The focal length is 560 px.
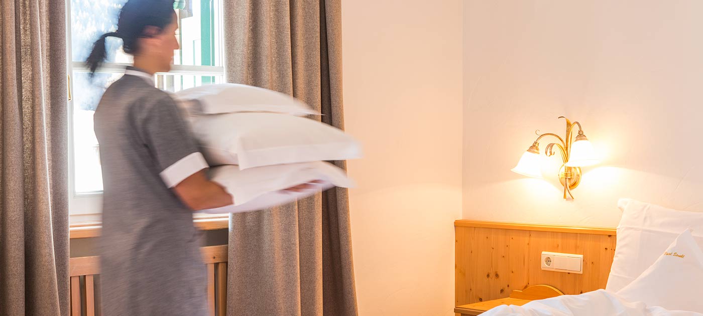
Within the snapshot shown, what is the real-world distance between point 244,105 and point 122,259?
39 cm

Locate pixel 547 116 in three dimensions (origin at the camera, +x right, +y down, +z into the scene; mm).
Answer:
(997, -213, 2869)

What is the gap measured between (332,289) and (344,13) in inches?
52.6

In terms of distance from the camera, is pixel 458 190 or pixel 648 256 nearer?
pixel 648 256

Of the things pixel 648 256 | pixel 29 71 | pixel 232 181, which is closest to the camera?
pixel 232 181

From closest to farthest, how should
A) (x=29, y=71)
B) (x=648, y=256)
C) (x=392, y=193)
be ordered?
(x=29, y=71)
(x=648, y=256)
(x=392, y=193)

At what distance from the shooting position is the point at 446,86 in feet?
10.3

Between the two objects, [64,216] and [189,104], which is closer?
[189,104]

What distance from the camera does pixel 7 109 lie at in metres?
1.89

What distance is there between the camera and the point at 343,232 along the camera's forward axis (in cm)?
256

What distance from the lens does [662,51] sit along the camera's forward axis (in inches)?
99.0

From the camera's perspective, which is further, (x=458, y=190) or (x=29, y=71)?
(x=458, y=190)

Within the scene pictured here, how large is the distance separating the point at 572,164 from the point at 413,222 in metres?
0.87

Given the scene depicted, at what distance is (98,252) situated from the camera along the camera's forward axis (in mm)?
1102

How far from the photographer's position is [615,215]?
267cm

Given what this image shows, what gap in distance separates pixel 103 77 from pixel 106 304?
1474 mm

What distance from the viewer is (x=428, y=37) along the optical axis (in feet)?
10.1

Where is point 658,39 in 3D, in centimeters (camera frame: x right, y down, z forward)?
(137, -53, 253)

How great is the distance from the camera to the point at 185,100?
3.83ft

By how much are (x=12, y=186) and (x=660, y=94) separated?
2615 mm

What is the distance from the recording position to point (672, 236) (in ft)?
7.39

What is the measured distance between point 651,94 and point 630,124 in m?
0.16

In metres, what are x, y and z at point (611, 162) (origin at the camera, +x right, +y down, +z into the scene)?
(1.23, 0.02, 2.67)
